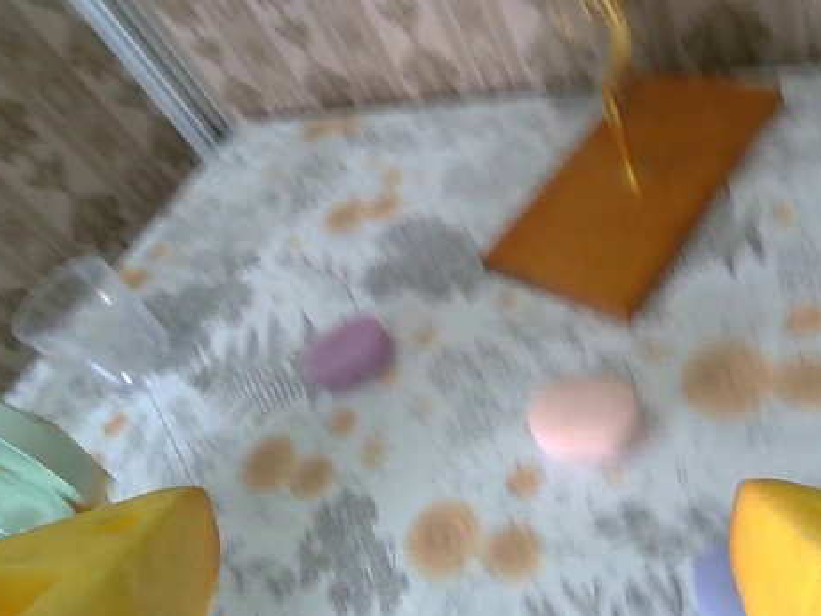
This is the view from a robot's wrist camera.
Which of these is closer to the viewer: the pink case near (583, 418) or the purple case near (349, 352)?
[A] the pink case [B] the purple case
[A] the pink case
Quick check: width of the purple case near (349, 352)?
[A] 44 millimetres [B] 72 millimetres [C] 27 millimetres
[A] 44 millimetres
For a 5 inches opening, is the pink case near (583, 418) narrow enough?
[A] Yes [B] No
[A] Yes
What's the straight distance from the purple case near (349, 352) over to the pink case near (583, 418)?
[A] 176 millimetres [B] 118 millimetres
[A] 176 millimetres
